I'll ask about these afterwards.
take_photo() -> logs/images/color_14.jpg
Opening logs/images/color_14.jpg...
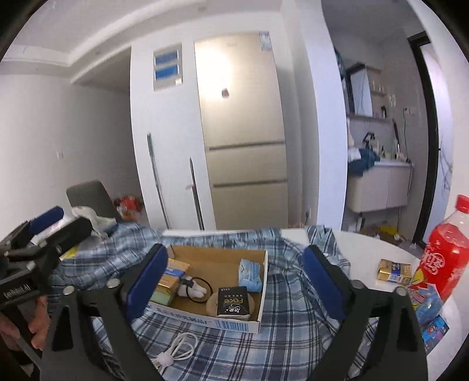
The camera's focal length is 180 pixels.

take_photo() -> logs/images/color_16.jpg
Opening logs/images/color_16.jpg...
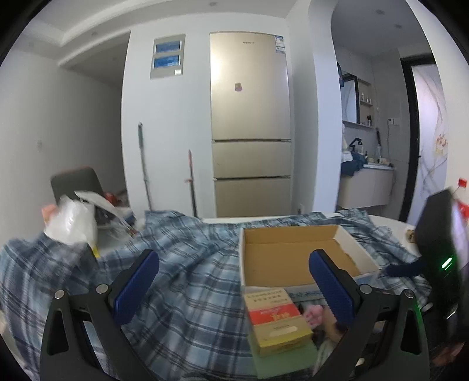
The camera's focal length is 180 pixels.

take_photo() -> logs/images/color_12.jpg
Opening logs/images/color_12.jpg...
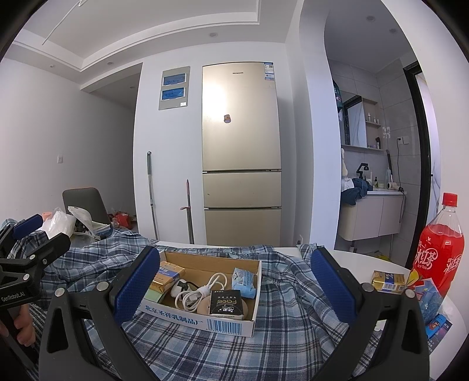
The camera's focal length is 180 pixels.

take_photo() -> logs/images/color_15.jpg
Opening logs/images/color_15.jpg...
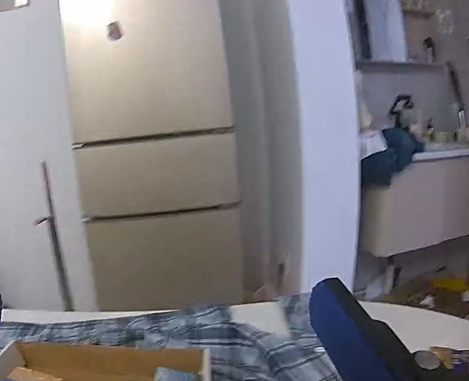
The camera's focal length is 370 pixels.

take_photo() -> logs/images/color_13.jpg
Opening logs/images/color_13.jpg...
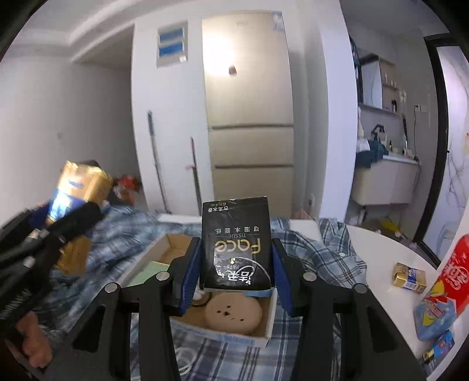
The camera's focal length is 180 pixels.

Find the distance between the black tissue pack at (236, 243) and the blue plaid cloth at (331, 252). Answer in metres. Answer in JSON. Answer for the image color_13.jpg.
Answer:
{"value_m": 0.26}
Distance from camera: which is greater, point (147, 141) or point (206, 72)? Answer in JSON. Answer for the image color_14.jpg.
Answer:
{"value": "point (147, 141)"}
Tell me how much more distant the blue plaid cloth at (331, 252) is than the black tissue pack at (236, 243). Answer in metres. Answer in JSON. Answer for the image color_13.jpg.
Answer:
{"value_m": 0.18}
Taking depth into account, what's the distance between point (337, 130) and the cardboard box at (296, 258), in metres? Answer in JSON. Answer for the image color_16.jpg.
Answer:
{"value_m": 1.29}
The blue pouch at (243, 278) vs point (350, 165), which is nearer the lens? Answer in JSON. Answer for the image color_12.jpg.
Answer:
{"value": "blue pouch at (243, 278)"}
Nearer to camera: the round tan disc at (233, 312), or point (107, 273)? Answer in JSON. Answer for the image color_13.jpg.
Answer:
{"value": "round tan disc at (233, 312)"}
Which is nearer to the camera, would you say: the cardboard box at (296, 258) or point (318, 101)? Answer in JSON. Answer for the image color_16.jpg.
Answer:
{"value": "cardboard box at (296, 258)"}
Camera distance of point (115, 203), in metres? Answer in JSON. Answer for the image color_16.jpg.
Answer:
{"value_m": 2.49}
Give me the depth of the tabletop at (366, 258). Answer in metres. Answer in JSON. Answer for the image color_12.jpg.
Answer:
{"value_m": 0.39}
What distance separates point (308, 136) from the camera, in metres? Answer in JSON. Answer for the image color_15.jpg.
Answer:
{"value_m": 1.32}
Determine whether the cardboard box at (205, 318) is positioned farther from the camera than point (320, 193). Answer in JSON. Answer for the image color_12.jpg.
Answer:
{"value": false}
